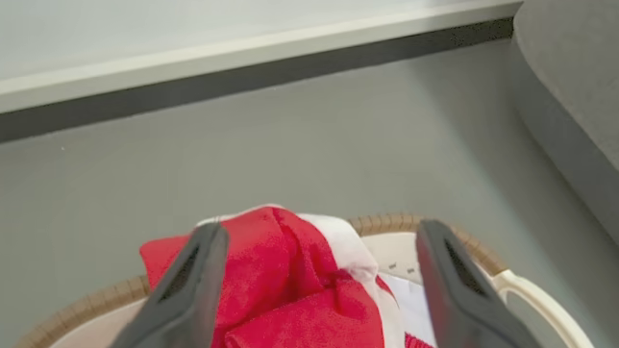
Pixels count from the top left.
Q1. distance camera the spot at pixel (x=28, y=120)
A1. about 0.440 metres

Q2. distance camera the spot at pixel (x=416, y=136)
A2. about 0.544 metres

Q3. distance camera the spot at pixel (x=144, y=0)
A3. about 0.400 metres

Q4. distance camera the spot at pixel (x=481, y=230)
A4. about 0.485 metres

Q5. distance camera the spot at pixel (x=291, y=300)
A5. about 0.272 metres

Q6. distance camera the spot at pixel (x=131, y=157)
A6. about 0.463 metres

